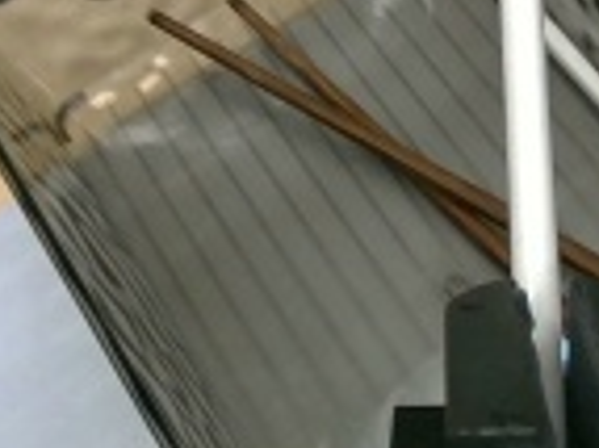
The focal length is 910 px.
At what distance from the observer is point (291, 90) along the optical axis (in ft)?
0.943

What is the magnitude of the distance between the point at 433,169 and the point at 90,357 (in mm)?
113

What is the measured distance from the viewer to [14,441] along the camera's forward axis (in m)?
0.271

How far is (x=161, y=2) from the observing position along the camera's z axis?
0.301m

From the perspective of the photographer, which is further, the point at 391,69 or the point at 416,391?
the point at 391,69

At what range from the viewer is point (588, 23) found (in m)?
0.256

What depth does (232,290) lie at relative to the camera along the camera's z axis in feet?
0.891

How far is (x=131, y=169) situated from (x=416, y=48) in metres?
0.096

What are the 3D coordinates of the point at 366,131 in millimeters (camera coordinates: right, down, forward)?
(21, -27, 275)

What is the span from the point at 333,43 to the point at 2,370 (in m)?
0.140

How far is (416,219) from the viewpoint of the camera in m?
0.267

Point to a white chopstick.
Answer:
[521, 43]

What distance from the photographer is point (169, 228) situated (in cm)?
28.5

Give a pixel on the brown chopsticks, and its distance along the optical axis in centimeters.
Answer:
(420, 169), 26.5 centimeters

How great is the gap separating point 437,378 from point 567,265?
49mm

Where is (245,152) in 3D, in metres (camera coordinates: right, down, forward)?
(-0.015, -0.021, 0.289)

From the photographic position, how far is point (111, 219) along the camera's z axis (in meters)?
0.292
